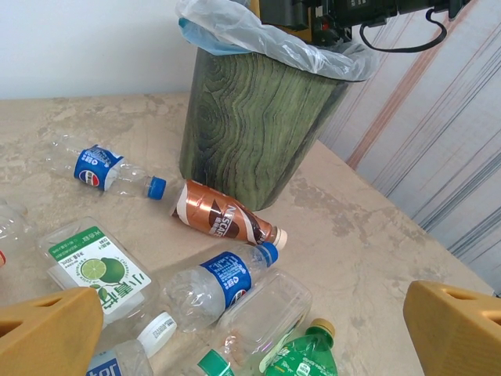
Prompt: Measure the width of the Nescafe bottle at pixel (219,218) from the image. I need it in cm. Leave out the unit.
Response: 5.1

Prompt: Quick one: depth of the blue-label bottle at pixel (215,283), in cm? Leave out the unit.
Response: 31.4

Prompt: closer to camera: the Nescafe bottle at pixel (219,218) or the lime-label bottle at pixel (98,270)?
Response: lime-label bottle

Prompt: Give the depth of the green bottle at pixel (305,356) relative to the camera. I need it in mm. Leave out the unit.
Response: 309

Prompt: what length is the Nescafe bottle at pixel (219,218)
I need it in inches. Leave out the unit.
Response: 6.3

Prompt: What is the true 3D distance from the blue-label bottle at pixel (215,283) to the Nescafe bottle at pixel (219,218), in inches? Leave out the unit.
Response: 4.0

